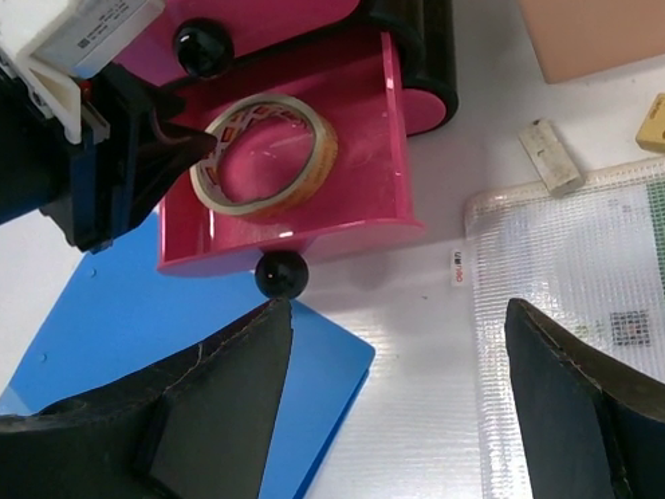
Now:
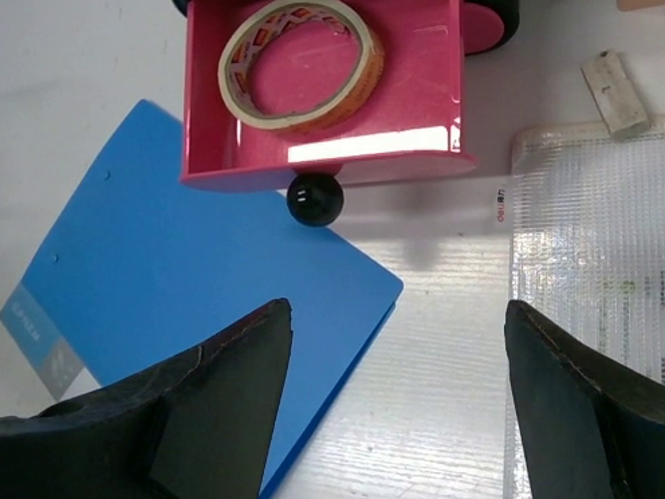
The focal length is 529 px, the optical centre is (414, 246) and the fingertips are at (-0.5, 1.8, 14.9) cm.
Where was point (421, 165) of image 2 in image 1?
[376, 235]
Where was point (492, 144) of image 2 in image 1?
[446, 211]
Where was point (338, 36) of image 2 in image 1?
[296, 128]
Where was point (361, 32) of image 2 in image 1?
[314, 122]
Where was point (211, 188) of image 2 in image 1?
[185, 274]
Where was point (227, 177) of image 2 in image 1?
[200, 261]
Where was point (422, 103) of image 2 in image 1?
[373, 180]
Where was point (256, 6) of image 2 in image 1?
[222, 107]
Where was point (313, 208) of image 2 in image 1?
[280, 283]
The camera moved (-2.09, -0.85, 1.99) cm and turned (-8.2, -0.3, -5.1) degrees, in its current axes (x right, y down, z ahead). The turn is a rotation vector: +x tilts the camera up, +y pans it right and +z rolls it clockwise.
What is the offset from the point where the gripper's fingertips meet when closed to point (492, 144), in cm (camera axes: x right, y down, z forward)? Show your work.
In image 1: (446, 211)
Lens distortion: small
With the camera's turn undone = (446, 211) rotated by (8.2, 0.3, 5.1) degrees = (456, 137)
Disparity in x = 456 - 492 = -36 px
Pixels from centre = 456 - 414 = 42 px
Depth = (focal length · move right - pixels from centre · move ahead) / disparity = (529 · (-2.09) - 42 · 1.99) / (-36) = (-1105.61 - 83.58) / (-36) = -1189.19 / (-36) = 33.0 cm
Right of the camera = (x - centre x) · depth / focal length = (492 - 414) · 33.0 / 529 = 4.9 cm
Down from the camera = (y - centre y) · depth / focal length = (144 - 246) · 33.0 / 529 = -6.4 cm
From the fingertips = (right, down, depth) - fingertips = (4.9, -6.4, 33.0) - (-0.5, 1.8, 14.9) = (5.4, -8.2, 18.1) cm
Would the fingertips close on that exact spot? no
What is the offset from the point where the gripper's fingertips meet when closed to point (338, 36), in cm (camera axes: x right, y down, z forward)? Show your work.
In image 1: (296, 128)
Lens distortion: small
With the camera's turn undone = (296, 128) rotated by (8.2, 0.3, 5.1) degrees = (309, 35)
Disparity in x = 309 - 338 = -29 px
Pixels from centre = 309 - 414 = -105 px
Depth = (focal length · move right - pixels from centre · move ahead) / disparity = (529 · (-2.09) - (-105) · 1.99) / (-29) = (-1105.61 - (-208.95)) / (-29) = -896.66 / (-29) = 30.9 cm
Right of the camera = (x - centre x) · depth / focal length = (338 - 414) · 30.9 / 529 = -4.4 cm
Down from the camera = (y - centre y) · depth / focal length = (36 - 246) · 30.9 / 529 = -12.3 cm
From the fingertips = (right, down, depth) - fingertips = (-4.4, -12.3, 30.9) - (-0.5, 1.8, 14.9) = (-3.9, -14.1, 16.0) cm
Would the fingertips close on that exact spot? no
